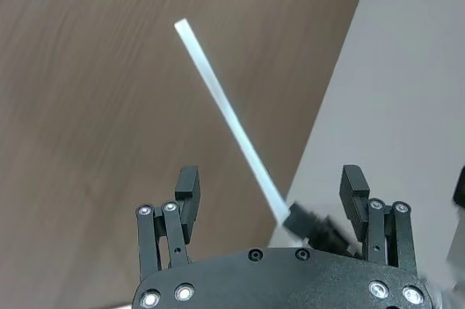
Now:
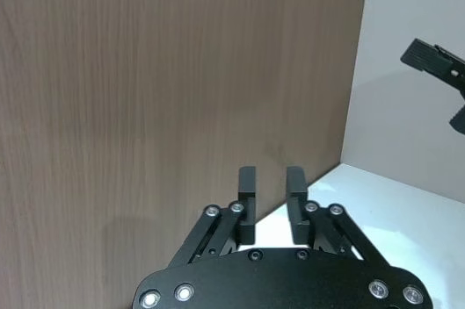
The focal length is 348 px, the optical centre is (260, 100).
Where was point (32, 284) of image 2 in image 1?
[2, 247]
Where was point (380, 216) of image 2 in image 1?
out of view
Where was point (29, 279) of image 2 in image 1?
[2, 242]
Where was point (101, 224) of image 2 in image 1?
[67, 222]
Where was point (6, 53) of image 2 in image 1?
[62, 81]
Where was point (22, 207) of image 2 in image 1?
[24, 183]
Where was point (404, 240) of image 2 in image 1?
out of view
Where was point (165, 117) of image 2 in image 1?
[144, 159]
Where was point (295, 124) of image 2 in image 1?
[250, 210]
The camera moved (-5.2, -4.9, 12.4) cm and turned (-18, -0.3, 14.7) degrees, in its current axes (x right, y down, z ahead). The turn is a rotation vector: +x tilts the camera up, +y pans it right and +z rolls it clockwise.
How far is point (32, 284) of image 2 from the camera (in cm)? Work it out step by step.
In image 1: (2, 247)
Lens distortion: small
With the camera's turn undone = (2, 247) rotated by (18, 0.3, -14.7) degrees = (58, 183)
Disparity in y = 183 - 284 = -101 px
Pixels from centre = 183 - 100 = 83 px
Depth = (focal length · move down - pixels from centre · move ahead) / disparity = (348 · (-4.9) - 83 · 12.4) / (-101) = (-1705.2 - 1029.2) / (-101) = -2734.4 / (-101) = 27.1 cm
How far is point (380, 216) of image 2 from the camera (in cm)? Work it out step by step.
In image 1: out of view, so can't triangulate
Estimated depth ≈ 71.7 cm
